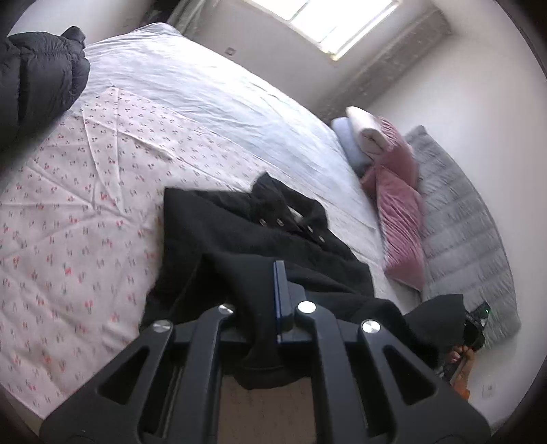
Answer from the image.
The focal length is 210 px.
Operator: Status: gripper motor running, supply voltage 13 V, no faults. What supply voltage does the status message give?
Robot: 13 V
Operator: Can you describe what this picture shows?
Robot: Dark clothing lies on a pale patterned bed with pillows by the headboard, with black gripper parts in the foreground and a puffy black item at the left edge.
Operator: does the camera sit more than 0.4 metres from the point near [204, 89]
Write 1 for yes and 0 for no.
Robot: 1
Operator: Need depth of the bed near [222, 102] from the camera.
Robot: 0.698 metres
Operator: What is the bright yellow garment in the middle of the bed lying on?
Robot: The garment in the middle is black, not yellow, and it lies on a pale patterned bed cover.
